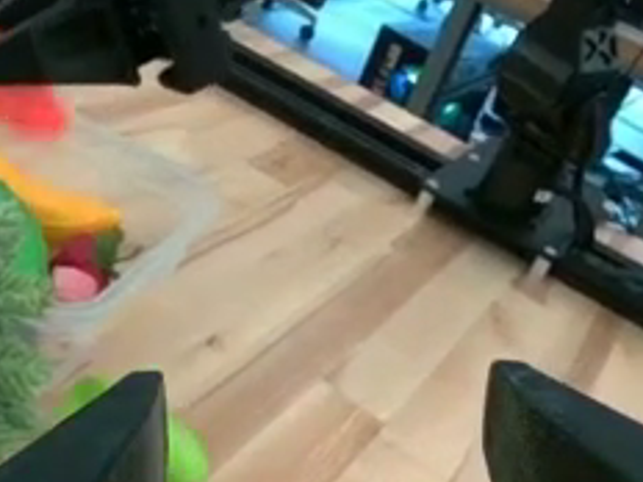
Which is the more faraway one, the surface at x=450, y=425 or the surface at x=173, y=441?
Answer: surface at x=450, y=425
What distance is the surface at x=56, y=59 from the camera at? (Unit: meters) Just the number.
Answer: 0.410
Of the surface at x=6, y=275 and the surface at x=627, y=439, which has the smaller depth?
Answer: surface at x=627, y=439
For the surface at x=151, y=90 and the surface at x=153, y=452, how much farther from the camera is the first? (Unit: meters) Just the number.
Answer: 0.671
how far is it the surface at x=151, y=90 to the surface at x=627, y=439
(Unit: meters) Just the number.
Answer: 0.716
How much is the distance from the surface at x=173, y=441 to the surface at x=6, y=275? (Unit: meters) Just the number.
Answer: 0.114
